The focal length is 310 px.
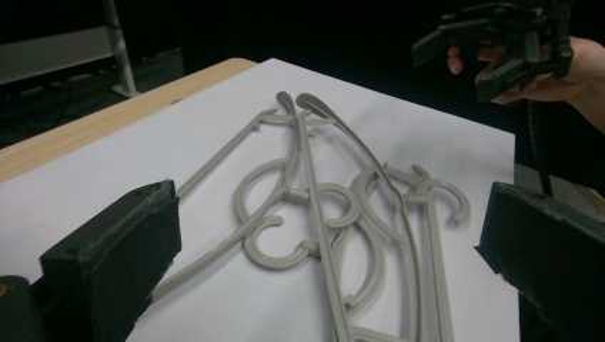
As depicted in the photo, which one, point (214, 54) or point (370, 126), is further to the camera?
point (214, 54)

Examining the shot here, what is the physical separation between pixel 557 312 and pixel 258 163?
362 mm

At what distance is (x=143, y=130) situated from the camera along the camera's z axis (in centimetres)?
43.4

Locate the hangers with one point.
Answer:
(321, 214)

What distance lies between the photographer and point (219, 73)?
650 mm

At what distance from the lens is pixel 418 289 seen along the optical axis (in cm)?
28.5

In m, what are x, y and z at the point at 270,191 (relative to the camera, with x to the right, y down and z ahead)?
(-0.038, 0.024, 0.369)

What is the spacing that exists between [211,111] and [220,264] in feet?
0.93

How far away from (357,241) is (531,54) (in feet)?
0.77

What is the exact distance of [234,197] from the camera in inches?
13.80

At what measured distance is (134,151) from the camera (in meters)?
0.40

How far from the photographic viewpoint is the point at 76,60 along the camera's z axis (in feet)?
5.15

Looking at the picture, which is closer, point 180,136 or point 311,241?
point 311,241

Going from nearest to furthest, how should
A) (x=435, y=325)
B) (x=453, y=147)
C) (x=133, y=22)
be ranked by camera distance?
(x=435, y=325) → (x=453, y=147) → (x=133, y=22)

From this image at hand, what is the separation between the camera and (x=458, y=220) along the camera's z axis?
1.167 feet

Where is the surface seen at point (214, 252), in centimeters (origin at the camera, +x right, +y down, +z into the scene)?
(-8.2, 7.6, 28.9)

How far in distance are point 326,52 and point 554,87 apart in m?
0.76

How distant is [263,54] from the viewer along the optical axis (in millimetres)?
1203
